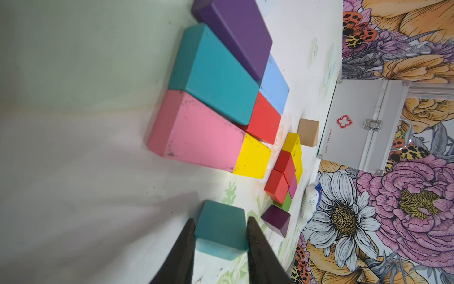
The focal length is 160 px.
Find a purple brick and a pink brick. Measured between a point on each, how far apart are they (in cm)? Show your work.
Purple brick: at (275, 217), depth ≈ 23.1 cm
Pink brick: at (193, 136), depth ≈ 7.7 cm
Gap in the image plane ≈ 14.2 cm
Depth gap = 23.1 - 7.7 = 15.4 cm
Distance = √(gap in the image plane² + depth gap²) = √(14.2² + 15.4²) = 20.9 cm
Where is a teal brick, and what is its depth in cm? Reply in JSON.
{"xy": [208, 73], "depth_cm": 7.6}
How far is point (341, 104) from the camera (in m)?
0.509
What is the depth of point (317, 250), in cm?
68.9
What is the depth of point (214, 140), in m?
0.089
